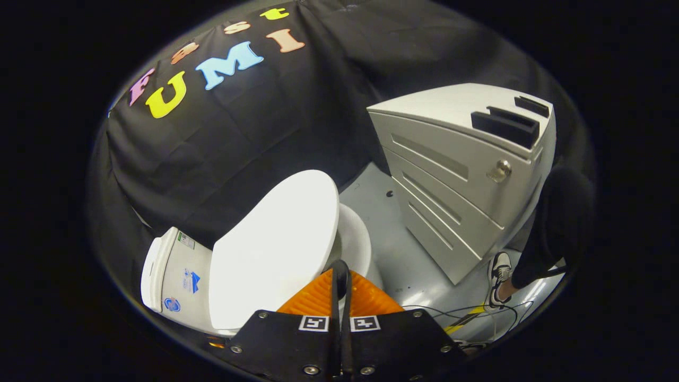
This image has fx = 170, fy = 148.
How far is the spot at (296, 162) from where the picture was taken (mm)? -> About 1049 millimeters.
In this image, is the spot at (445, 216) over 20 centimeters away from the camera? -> Yes.
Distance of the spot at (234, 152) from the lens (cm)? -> Roughly 82 centimeters from the viewpoint.
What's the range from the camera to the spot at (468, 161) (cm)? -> That's 17 centimeters.
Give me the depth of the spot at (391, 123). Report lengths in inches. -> Roughly 12 inches.
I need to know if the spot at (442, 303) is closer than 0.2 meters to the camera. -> No.
